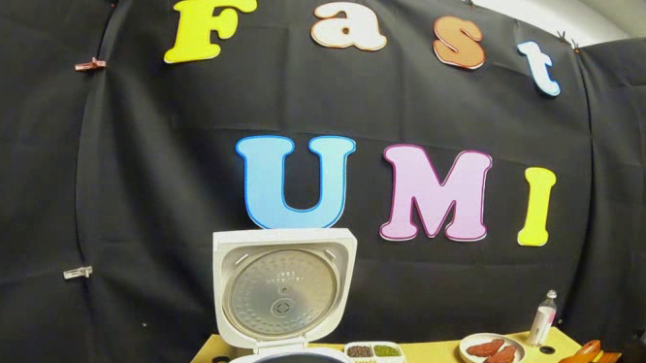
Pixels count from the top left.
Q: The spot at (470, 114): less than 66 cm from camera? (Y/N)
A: N.
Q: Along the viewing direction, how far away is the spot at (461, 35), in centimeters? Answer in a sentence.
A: The distance from the camera to the spot at (461, 35) is 91.7 cm.
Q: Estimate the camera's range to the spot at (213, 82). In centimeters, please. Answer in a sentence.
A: The spot at (213, 82) has a depth from the camera of 83.2 cm.
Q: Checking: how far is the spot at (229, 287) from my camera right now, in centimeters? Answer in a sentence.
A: In camera coordinates, the spot at (229, 287) has a depth of 44.6 cm.
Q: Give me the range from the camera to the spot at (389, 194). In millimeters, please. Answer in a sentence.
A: The camera is separated from the spot at (389, 194) by 852 mm.
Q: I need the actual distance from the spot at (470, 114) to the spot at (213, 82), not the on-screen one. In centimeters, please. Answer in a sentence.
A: A straight line from the spot at (470, 114) to the spot at (213, 82) would be 78.3 cm long.
